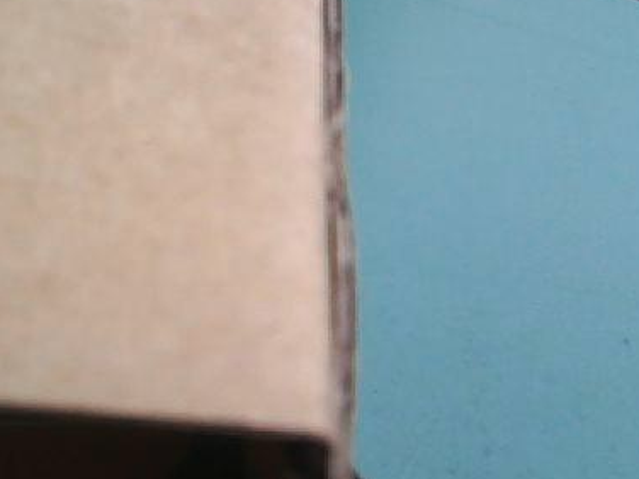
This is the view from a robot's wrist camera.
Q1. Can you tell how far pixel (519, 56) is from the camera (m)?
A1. 0.364

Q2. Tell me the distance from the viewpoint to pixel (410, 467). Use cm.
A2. 24.3

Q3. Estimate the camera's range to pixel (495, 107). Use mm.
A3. 342

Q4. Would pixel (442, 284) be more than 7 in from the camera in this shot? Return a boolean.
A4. true

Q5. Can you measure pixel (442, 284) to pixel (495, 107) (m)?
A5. 0.093

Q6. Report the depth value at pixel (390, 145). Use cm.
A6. 31.9

